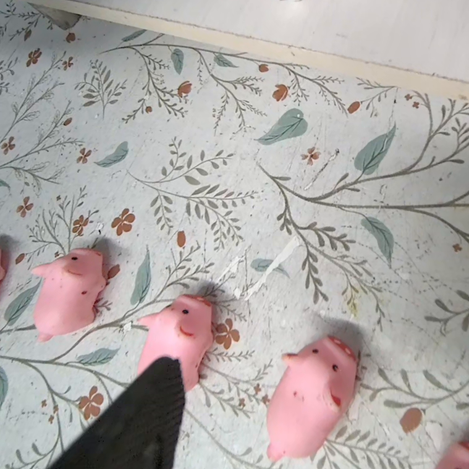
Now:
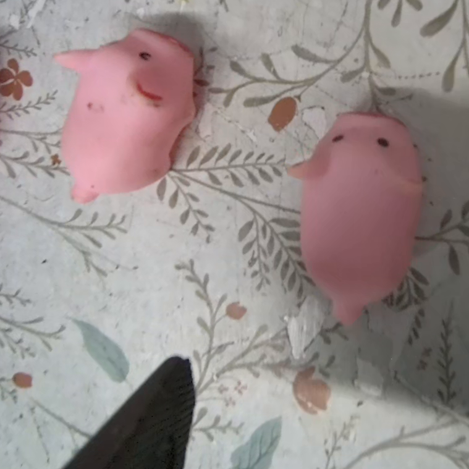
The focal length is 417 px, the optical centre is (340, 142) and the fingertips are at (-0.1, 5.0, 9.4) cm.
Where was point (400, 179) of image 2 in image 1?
out of view
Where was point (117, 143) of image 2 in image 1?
[308, 426]
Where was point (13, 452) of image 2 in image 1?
out of view
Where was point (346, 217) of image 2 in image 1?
out of view
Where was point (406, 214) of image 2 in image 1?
out of view
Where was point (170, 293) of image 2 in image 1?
out of view
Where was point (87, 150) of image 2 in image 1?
[287, 425]
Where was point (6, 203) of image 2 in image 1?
[198, 425]
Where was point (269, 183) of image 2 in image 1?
out of view
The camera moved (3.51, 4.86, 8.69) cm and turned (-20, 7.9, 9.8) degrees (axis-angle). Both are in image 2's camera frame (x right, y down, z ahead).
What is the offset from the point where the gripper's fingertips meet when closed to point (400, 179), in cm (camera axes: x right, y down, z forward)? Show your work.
In image 1: out of view, so can't triangulate
Depth ≈ 9.8 cm
Right of the camera = (x − centre x) × depth ÷ focal length = (400 − 340) × 9.8 ÷ 417 = 1.4 cm
Down from the camera = (y − centre y) × depth ÷ focal length = (179 − 142) × 9.8 ÷ 417 = 0.9 cm
Offset = (right, down, depth) − fingertips = (1.4, 0.9, 9.8) − (-0.1, 5.0, 9.4) = (1.5, -4.1, 0.4) cm
Between the fingers? no
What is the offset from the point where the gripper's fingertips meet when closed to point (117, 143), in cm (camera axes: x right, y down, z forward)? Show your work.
In image 1: (308, 426)
Lens distortion: small
Without the rotation = (308, 426) rotated by (20, -7.9, -9.8) degrees = (289, 256)
Parallax in x = 289 − 117 = 172 px
Pixels from centre = 289 − 340 = -51 px
Depth = (focal length × move right − pixels from centre × move ahead) ÷ parallax = (417 × 3.51 − (-51) × 8.69) ÷ 172 = (1463.67 − (-443.19)) ÷ 172 = 1906.86 ÷ 172 = 11.1 cm
Right of the camera = (x − centre x) × depth ÷ focal length = (117 − 340) × 11.1 ÷ 417 = -5.9 cm
Down from the camera = (y − centre y) × depth ÷ focal length = (143 − 142) × 11.1 ÷ 417 = 0.0 cm
Offset = (right, down, depth) − fingertips = (-5.9, 0.0, 11.1) − (-0.1, 5.0, 9.4) = (-5.8, -5.0, 1.7) cm
Between the fingers? no
